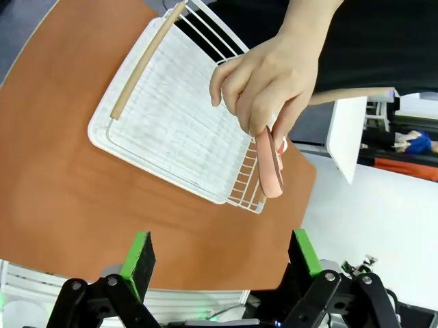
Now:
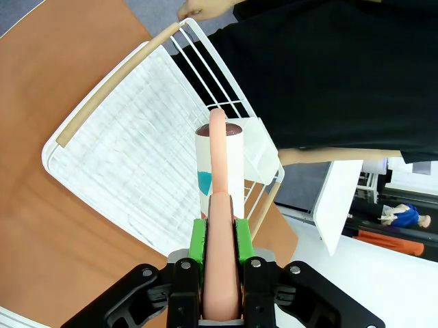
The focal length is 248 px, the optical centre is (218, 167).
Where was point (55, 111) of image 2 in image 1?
[91, 94]
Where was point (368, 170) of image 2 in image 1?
[376, 99]
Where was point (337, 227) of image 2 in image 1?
[352, 158]
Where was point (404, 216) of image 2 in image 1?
[417, 142]
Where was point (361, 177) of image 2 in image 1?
[369, 107]
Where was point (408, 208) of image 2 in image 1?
[419, 135]
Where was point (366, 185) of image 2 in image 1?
[376, 114]
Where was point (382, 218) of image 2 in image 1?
[395, 145]
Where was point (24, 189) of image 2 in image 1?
[78, 165]
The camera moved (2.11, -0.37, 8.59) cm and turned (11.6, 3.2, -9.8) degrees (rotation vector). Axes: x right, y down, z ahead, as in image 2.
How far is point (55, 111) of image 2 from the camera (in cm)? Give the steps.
In image 1: (91, 94)
Lens distortion: too large to triangulate
Depth by eye ≈ 33.4 cm
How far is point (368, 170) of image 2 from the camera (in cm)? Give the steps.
In image 1: (376, 99)
Lens distortion: too large to triangulate
Depth by eye ≈ 332.6 cm
